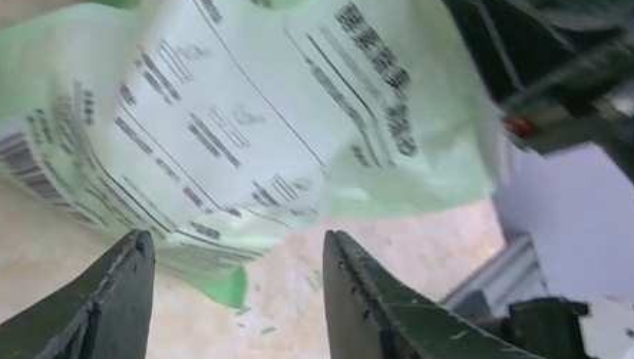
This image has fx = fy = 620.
Prompt: Need depth of the point at (481, 241) from the camera. (in centimeters) Round it.
Response: It's about 82 centimetres away.

Prompt: Figure out the depth difference between the point at (29, 128) and the closer point at (114, 257)
(in centimeters) Round it.
Response: Roughly 15 centimetres.

Prompt: I'm trying to figure out if the point at (45, 333) or the point at (525, 148) is closer to the camera. Which?
Response: I'd say the point at (45, 333).

Prompt: What distance is the point at (2, 267) from the camera at? (in centimeters) Round it.
Response: Its depth is about 32 centimetres.

Prompt: Tell me how far into the scene the point at (508, 356) sits, measured from the camera. (in centimeters) Round it.
Response: Estimated at 8 centimetres.

